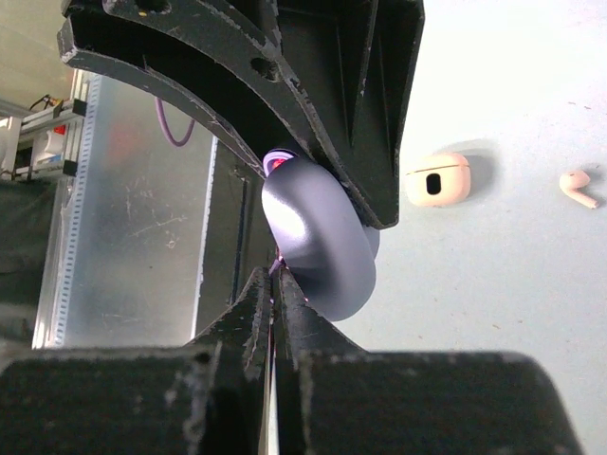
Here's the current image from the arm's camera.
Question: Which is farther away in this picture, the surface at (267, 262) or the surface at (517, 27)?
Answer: the surface at (267, 262)

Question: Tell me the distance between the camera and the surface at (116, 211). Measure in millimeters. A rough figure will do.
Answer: about 660 mm

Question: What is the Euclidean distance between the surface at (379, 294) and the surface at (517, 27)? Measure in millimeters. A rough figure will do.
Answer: about 261 mm

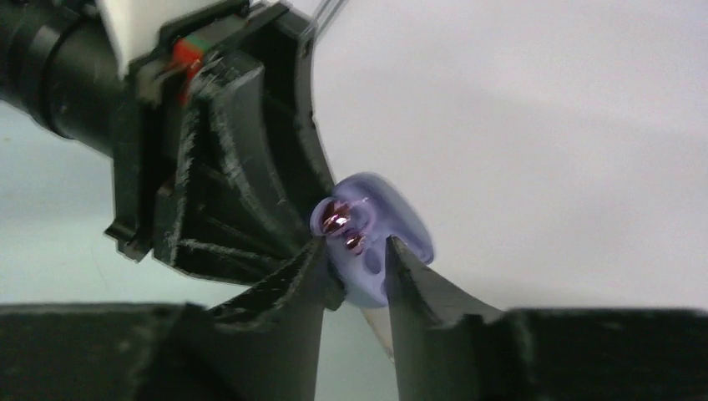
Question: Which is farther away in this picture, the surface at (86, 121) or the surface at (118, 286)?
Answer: the surface at (118, 286)

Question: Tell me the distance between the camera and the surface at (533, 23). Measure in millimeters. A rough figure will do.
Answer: about 535 mm

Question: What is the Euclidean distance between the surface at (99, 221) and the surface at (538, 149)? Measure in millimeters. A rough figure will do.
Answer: about 635 mm

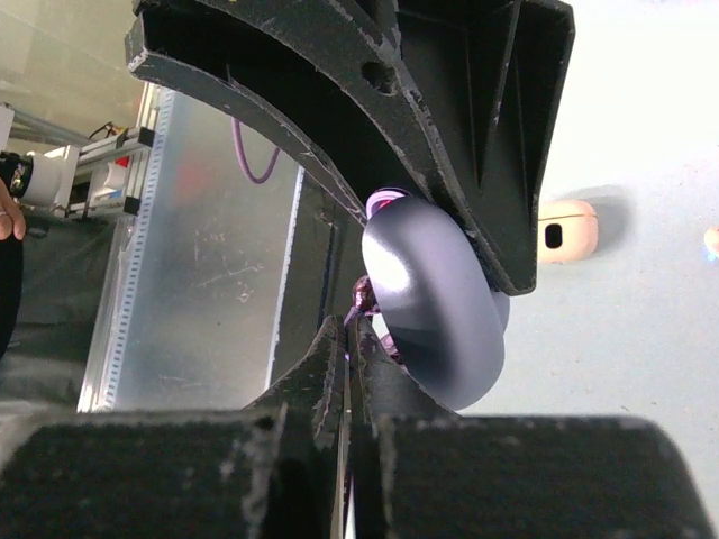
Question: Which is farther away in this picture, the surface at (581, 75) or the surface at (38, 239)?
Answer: the surface at (38, 239)

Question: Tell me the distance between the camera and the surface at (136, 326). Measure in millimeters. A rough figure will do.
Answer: about 733 mm

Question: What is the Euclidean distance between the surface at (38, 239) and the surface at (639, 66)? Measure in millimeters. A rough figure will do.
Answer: about 943 mm

